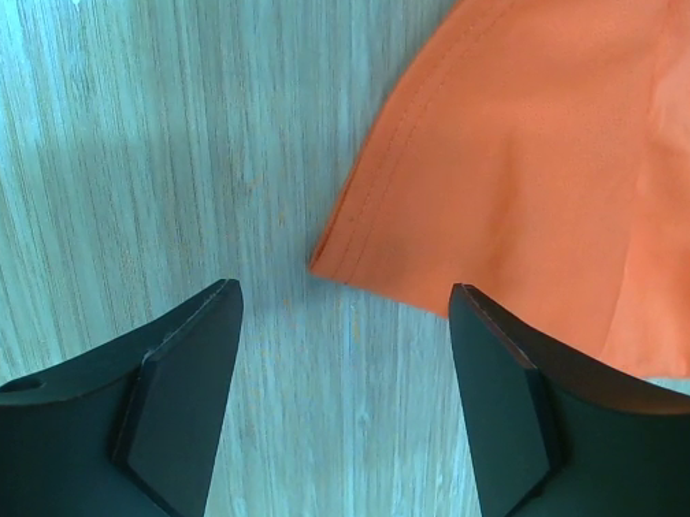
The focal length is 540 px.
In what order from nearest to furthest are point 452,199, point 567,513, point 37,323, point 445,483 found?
1. point 567,513
2. point 37,323
3. point 452,199
4. point 445,483

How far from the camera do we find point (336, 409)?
8.24 inches

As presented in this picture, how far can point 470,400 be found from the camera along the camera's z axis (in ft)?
0.415

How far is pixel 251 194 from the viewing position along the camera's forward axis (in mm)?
165

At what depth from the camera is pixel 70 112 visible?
14.0 cm

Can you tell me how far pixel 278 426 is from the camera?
0.665 feet

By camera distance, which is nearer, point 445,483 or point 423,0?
point 423,0

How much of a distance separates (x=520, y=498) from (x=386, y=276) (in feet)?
0.354

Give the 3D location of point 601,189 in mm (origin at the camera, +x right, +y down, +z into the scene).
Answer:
(98, -26, 202)

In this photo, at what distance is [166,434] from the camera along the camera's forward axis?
3.75 inches

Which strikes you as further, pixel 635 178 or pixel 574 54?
pixel 635 178

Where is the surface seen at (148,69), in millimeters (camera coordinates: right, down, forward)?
(-53, -51, 142)

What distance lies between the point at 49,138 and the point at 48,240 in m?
0.029

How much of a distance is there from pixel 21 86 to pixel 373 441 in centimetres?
17.5

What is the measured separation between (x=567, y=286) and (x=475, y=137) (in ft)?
0.244

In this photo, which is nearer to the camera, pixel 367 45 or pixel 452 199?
pixel 367 45

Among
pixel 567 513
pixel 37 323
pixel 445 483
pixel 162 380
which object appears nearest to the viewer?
pixel 567 513

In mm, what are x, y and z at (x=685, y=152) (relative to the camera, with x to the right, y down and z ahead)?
(134, -42, 206)

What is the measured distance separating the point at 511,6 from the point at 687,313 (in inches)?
6.69

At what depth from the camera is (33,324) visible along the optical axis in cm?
15.8

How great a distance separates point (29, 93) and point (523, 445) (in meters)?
0.140

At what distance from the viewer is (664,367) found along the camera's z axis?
0.848 ft

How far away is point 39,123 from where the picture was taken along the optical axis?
138 mm
